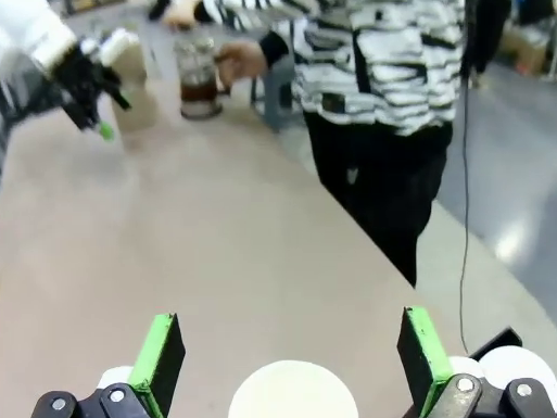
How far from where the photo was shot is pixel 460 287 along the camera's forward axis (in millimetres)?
1611

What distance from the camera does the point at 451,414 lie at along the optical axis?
0.264ft

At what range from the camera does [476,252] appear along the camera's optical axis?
5.798 ft

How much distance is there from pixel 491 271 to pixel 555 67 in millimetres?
3555

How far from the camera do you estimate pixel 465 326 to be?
1.465m

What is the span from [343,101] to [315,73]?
0.071 metres

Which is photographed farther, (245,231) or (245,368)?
(245,231)

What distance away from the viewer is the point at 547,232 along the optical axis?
1837 mm

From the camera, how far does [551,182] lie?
7.110ft

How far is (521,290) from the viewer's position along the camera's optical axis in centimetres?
157.9

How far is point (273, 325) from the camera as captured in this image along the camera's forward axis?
1.582 ft

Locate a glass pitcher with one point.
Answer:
[199, 78]

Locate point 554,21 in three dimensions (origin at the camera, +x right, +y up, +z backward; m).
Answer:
(3.136, 2.148, -3.329)

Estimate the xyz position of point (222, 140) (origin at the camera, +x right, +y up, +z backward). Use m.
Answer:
(-0.116, 0.141, -0.802)

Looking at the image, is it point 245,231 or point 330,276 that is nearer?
point 330,276

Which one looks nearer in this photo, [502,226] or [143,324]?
[143,324]

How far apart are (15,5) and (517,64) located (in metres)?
4.684

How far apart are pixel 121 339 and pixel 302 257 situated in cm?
27.7
